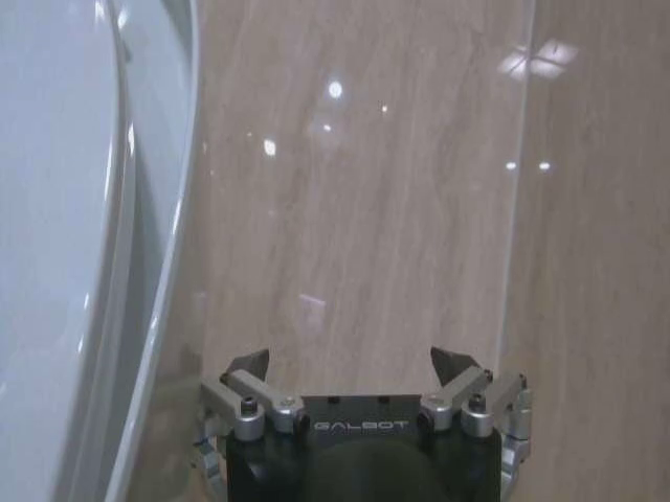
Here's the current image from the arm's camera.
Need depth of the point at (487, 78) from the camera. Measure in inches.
Maybe 20.2 in.
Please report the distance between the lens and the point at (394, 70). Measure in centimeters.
Maybe 49.1 cm.
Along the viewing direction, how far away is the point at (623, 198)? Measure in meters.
Roughly 0.325 m from the viewpoint.
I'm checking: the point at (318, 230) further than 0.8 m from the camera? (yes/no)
no
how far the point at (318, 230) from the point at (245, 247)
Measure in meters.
0.094 m or so.
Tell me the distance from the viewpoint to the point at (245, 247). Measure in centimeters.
42.7 cm, roughly.
